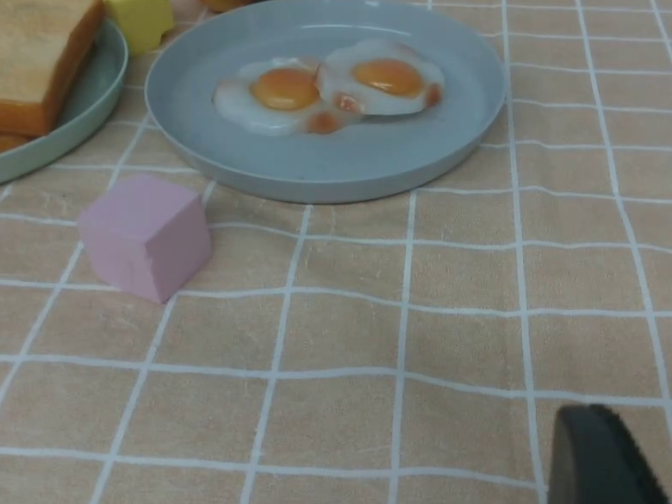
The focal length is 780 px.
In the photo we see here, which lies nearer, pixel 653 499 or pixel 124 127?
pixel 653 499

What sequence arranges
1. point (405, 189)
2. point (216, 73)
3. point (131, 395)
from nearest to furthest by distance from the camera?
point (131, 395), point (405, 189), point (216, 73)

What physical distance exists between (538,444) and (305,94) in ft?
0.75

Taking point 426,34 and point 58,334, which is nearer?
point 58,334

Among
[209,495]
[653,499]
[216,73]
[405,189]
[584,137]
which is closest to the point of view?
[653,499]

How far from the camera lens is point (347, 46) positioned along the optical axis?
0.47m

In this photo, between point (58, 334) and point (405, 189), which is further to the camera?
point (405, 189)

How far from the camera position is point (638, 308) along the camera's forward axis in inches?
12.05

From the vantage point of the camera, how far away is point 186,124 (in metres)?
0.41

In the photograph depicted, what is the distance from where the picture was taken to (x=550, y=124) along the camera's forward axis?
1.337 ft

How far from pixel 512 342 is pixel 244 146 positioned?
174mm

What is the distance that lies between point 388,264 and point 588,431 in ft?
0.78

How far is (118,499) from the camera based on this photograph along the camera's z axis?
0.26 metres

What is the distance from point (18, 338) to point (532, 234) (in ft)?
0.71

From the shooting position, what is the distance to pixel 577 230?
1.128 ft

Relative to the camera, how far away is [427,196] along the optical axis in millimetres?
366

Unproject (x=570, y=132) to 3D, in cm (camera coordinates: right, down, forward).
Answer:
(12.1, -6.2, 40.1)

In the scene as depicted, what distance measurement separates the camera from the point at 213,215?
0.36 meters

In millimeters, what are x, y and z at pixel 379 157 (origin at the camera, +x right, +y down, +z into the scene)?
(22, -47, 387)

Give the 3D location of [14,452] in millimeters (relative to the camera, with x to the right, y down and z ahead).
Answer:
(-110, 69, 270)

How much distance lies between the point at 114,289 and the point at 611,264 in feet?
0.68

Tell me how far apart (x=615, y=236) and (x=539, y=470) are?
0.13 metres

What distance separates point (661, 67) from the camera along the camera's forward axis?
1.469 ft
